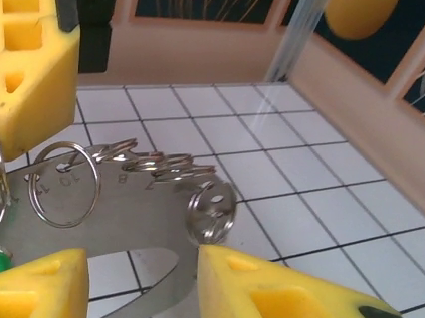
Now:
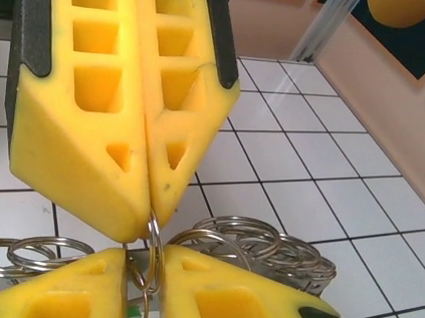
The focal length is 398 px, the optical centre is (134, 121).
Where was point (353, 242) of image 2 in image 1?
[344, 248]
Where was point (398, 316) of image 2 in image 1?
hidden
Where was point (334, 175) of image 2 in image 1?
[318, 186]
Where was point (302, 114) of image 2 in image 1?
[281, 132]
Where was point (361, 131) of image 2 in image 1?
[340, 141]
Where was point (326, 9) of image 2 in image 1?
[290, 31]
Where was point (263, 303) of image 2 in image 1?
on the gripper
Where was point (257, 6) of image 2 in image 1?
[225, 36]
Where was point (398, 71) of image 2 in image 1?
[365, 80]
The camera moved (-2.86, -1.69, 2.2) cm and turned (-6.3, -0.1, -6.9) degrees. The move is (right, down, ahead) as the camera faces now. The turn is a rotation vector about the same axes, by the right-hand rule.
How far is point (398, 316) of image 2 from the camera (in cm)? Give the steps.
Same point in image 1: hidden, so can't triangulate
Estimated depth ≈ 48.1 cm
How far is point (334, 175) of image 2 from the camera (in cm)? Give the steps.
Same point in image 1: (318, 186)
Lens distortion: small
Without the rotation = (318, 186) rotated by (6.3, 0.1, 6.9) degrees = (310, 163)
Shift in x = 310 − 334 = -24 px
Pixels from centre = 310 − 134 = 176 px
Depth = (focal length × move right − pixels from centre × move ahead) ÷ shift = (398 × (-2.86) − 176 × 2.2) ÷ (-24) = (-1138.28 − 387.2) ÷ (-24) = -1525.48 ÷ (-24) = 63.6 cm
